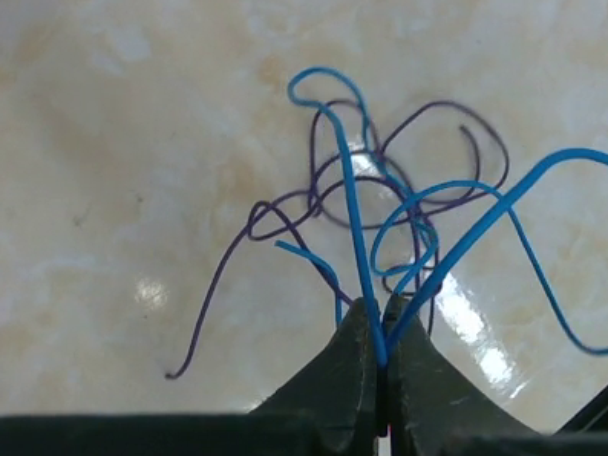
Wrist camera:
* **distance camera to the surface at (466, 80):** 27.0 centimetres
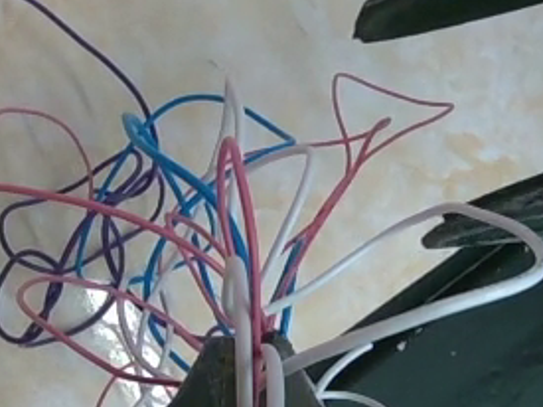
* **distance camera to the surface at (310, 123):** 33.3 centimetres
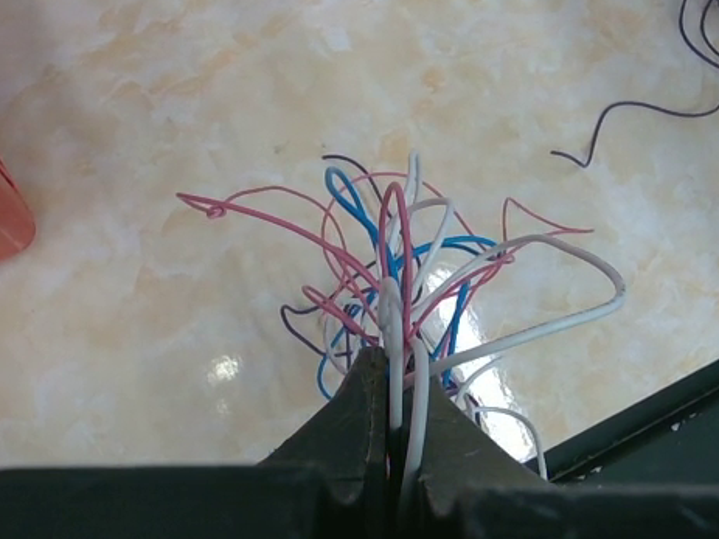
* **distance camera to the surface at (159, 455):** 27.6 centimetres
